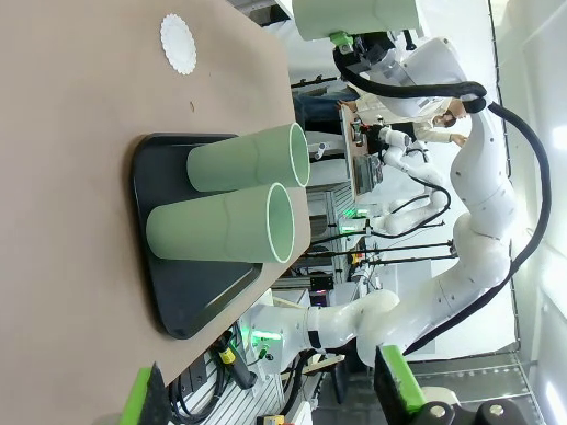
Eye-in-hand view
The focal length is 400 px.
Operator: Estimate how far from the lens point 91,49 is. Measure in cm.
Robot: ~36.7 centimetres.
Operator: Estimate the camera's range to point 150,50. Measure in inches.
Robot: ~19.1 inches.
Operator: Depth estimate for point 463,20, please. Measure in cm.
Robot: ~347.0 centimetres.
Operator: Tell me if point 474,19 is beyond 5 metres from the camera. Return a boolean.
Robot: False
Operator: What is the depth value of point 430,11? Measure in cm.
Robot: ~351.1 centimetres.
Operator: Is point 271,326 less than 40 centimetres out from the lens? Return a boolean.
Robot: False
